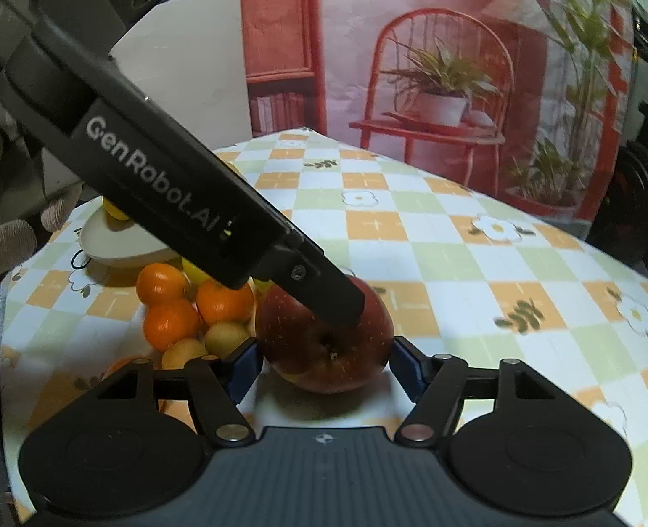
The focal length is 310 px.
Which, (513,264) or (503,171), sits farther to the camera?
(503,171)

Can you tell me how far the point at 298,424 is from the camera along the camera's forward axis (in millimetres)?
146

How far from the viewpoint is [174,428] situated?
5.4 cm

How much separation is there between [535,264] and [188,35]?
4.240ft

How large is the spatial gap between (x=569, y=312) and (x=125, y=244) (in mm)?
415

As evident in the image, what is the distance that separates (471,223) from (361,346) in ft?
0.802

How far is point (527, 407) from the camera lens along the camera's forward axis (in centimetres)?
5.7

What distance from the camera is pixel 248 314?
189mm

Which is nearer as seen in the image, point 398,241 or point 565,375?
point 565,375

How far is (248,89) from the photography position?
74.4cm

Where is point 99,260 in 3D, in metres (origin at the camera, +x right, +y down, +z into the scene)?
(-0.199, -0.003, 0.228)

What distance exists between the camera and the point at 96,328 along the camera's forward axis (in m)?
0.196

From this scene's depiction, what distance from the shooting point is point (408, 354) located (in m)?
0.113

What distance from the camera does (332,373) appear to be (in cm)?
11.9

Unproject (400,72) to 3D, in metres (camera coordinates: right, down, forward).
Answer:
(0.200, -0.502, 0.701)

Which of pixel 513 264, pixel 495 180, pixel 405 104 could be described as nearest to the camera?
pixel 513 264

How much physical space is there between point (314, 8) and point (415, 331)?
2.628 feet

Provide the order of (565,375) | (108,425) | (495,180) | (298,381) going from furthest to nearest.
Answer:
1. (495,180)
2. (565,375)
3. (298,381)
4. (108,425)

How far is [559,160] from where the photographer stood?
0.789 meters

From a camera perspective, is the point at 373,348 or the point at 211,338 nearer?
the point at 373,348

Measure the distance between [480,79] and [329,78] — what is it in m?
0.421

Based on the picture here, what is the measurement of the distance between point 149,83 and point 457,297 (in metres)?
1.356

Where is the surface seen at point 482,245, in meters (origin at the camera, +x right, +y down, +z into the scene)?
(0.152, -0.018, 0.274)
